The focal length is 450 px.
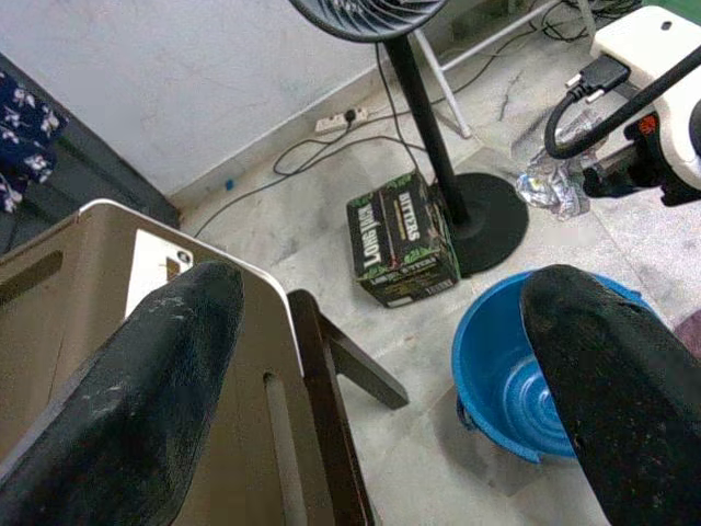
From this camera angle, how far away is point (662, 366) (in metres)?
0.063

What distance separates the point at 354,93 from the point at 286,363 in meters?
1.176

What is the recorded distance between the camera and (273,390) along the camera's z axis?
351mm

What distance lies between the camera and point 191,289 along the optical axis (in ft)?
0.255

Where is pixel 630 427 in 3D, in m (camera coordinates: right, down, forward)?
(0.042, 0.025, 0.067)

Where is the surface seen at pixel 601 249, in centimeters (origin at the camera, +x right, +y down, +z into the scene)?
(48.7, -3.0, 87.0)

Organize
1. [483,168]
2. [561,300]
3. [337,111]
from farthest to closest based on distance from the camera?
[337,111] > [483,168] > [561,300]

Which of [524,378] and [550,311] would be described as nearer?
[550,311]

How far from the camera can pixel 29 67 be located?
1.103 meters

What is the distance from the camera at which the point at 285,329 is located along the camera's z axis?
41.0 centimetres

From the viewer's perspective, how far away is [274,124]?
1.387m

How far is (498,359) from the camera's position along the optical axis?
30.35 inches

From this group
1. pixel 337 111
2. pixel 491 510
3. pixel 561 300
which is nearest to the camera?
pixel 561 300

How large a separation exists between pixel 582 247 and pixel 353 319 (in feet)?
1.644

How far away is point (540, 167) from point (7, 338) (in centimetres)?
38.9

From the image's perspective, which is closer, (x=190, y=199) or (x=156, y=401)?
(x=156, y=401)

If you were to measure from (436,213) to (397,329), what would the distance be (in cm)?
26.1

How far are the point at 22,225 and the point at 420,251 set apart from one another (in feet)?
2.554

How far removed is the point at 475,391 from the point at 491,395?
94mm

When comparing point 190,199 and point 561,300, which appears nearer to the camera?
point 561,300

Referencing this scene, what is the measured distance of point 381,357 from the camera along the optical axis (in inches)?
37.18

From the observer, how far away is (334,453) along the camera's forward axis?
0.430 m

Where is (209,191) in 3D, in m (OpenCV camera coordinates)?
(-0.470, -0.240, 1.452)
